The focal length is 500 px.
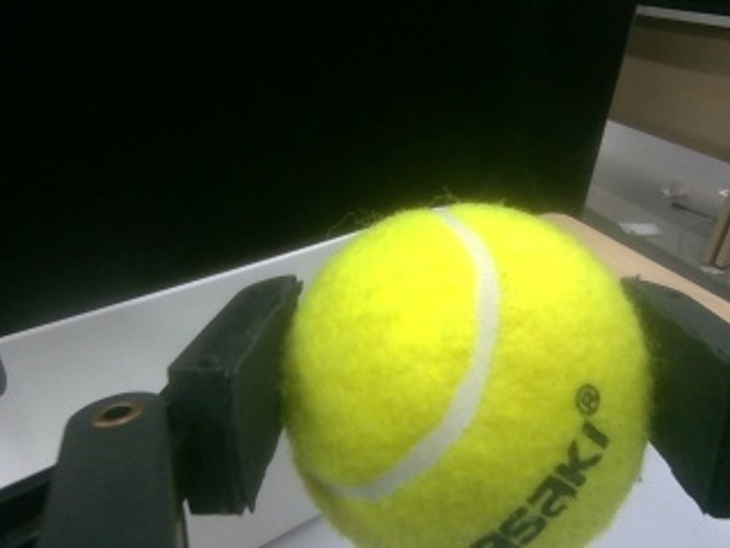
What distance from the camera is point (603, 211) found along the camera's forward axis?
1.880 meters

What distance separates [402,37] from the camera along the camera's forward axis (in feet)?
3.584

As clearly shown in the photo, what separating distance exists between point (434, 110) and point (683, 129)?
2.900ft

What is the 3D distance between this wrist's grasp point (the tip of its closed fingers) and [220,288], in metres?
0.175

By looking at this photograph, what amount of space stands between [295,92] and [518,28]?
1.917ft

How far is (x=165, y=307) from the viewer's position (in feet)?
0.823

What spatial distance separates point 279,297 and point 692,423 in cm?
6.4

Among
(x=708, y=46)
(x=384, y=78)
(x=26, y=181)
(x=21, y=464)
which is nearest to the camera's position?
(x=21, y=464)

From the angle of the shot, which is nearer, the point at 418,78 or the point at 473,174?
the point at 418,78

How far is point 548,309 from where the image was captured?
2.47 inches

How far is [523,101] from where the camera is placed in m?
1.297

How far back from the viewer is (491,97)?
1.270 m

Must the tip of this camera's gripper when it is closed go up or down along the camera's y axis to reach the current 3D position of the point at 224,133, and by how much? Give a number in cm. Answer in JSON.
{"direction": "up", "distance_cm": 29.6}

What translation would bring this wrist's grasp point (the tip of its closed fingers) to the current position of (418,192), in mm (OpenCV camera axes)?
(131, -230, 1253)

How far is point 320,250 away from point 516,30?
115.4cm

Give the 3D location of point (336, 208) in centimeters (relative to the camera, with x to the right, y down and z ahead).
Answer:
(-7.0, -16.6, 128.1)

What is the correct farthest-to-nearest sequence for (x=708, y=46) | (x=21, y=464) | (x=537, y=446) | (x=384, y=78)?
(x=708, y=46) → (x=384, y=78) → (x=21, y=464) → (x=537, y=446)

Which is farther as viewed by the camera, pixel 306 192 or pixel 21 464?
pixel 306 192

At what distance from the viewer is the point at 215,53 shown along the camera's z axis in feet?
3.110

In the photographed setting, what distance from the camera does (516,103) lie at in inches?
51.83

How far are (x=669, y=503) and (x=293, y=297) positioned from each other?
0.839 feet

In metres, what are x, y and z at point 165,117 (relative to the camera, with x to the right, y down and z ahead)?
(-0.378, -0.298, 0.979)

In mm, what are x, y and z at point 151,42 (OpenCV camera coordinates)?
(-369, -403, 893)

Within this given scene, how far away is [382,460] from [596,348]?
0.032 m

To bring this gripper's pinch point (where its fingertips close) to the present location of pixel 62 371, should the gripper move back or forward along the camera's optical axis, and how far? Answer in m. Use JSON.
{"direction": "forward", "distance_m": 0.129}

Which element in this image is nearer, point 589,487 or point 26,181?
point 589,487

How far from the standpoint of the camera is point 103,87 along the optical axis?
0.908 meters
